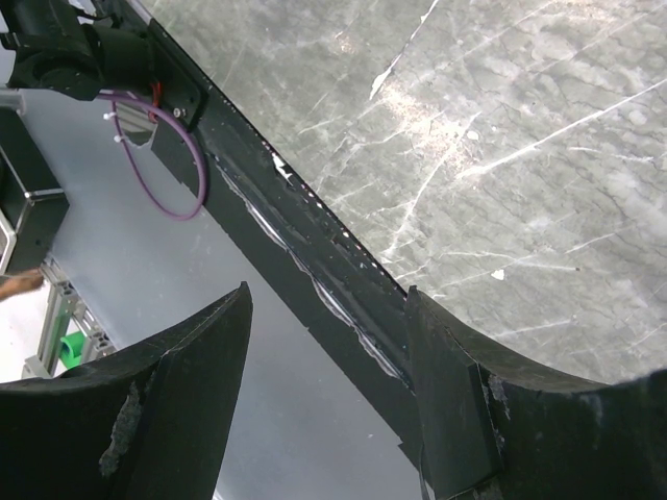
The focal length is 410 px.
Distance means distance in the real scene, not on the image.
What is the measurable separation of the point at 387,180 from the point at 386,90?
0.236ft

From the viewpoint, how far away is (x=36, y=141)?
25.95 inches

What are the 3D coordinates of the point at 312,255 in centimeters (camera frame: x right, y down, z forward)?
(-2.9, 0.8, 40.7)

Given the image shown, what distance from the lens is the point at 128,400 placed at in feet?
0.216

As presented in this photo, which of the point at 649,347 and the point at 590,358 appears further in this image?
the point at 590,358

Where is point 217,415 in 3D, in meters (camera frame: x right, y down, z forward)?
(-0.034, 0.045, 0.110)

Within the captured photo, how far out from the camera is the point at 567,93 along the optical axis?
26.1 cm

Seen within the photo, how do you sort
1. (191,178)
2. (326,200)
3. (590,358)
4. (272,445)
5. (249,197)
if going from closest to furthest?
1. (590,358)
2. (326,200)
3. (249,197)
4. (191,178)
5. (272,445)

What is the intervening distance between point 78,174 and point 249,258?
35.7 cm

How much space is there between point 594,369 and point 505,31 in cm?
24.4

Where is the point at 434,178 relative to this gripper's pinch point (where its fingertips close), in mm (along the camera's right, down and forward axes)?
(78, -73, 174)

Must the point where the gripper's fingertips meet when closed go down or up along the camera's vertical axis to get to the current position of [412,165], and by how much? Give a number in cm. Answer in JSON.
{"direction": "up", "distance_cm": 8.5}

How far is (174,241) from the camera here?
1.716 feet

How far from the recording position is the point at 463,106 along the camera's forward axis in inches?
11.72

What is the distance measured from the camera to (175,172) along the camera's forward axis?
486 millimetres

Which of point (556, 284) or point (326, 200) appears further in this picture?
point (326, 200)

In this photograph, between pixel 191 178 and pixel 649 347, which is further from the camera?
pixel 191 178

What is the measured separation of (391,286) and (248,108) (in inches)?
8.87

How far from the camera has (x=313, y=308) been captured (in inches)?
16.57

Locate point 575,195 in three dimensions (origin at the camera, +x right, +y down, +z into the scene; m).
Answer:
(0.157, -0.035, 0.273)

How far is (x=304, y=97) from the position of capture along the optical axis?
1.210 feet

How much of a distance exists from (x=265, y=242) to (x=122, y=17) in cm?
30.8

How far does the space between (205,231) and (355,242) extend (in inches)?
8.02

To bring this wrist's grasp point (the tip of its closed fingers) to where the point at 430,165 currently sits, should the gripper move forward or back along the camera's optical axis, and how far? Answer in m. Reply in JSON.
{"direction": "forward", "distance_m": 0.172}

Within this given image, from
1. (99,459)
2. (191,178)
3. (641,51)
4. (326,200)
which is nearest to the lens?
(99,459)

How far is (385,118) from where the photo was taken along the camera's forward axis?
13.09 inches

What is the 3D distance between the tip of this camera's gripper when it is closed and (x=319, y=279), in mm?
260
